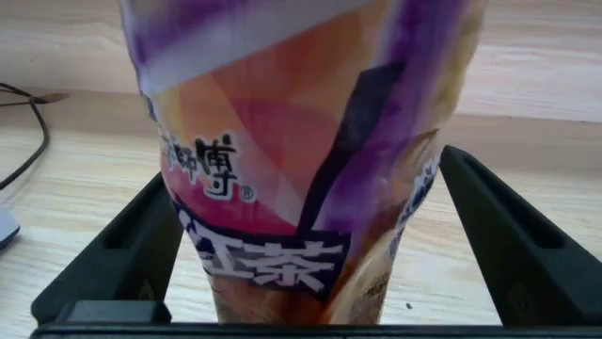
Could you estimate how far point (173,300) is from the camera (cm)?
Looking through the camera, point (173,300) is about 17 centimeters away.
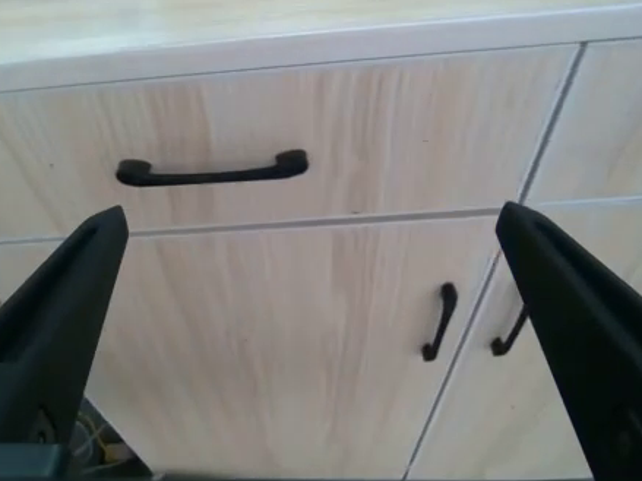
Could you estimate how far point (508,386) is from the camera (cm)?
Looking through the camera, point (508,386) is about 62 centimeters away.
